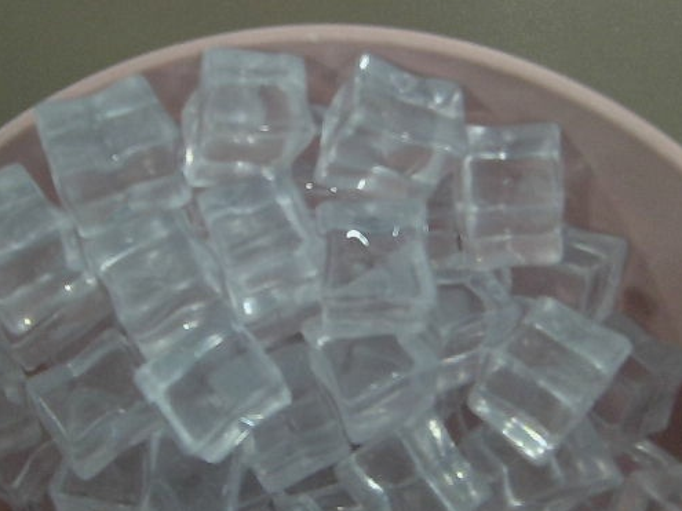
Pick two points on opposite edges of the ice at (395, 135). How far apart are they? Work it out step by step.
True size ≈ 2.9 cm
Endpoints: (327, 112), (458, 157)
Size in the image = √((458 - 327)² + (157 - 112)²) = 139 px
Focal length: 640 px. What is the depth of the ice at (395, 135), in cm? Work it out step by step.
Depth = focal length × true size / size in the image = 640 × 2.9 / 139 = 13.4 cm
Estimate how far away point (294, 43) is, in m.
0.131
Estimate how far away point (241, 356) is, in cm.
13.4
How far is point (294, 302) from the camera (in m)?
0.134
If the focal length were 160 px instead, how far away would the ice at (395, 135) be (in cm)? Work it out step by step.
Depth = focal length × true size / size in the image = 160 × 2.9 / 139 = 3.3 cm
